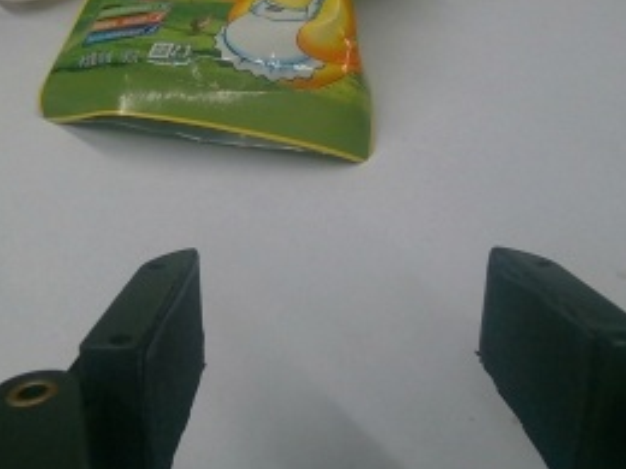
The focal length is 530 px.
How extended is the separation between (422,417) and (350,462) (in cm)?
2.3

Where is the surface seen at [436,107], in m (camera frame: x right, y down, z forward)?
(0.053, -0.054, 0.226)

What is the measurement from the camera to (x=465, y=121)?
219 mm

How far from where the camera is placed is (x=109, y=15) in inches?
8.65

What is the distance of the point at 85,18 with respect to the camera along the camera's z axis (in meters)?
0.23

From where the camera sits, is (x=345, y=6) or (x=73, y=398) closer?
(x=73, y=398)

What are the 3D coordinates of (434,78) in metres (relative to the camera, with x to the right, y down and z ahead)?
(0.055, -0.071, 0.240)

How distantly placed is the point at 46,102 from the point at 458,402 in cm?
19.9

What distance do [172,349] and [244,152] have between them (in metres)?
0.14

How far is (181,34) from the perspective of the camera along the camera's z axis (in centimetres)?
20.4

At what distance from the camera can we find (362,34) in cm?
26.5

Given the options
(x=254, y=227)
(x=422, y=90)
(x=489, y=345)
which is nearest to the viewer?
(x=489, y=345)

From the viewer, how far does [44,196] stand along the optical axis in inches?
7.58

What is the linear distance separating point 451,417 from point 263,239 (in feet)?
0.27

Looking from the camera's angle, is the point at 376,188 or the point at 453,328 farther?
the point at 376,188

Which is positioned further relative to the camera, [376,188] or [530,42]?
[530,42]

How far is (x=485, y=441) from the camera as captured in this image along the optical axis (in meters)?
0.13

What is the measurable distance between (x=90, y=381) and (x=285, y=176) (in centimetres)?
13.9

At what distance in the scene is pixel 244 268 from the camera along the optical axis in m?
0.17

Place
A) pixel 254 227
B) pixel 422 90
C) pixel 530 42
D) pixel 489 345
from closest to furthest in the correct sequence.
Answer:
pixel 489 345, pixel 254 227, pixel 422 90, pixel 530 42

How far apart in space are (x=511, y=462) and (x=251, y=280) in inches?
3.52

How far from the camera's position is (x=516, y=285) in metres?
0.09

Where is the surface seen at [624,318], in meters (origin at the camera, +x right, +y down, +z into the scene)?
(0.044, 0.012, 0.075)
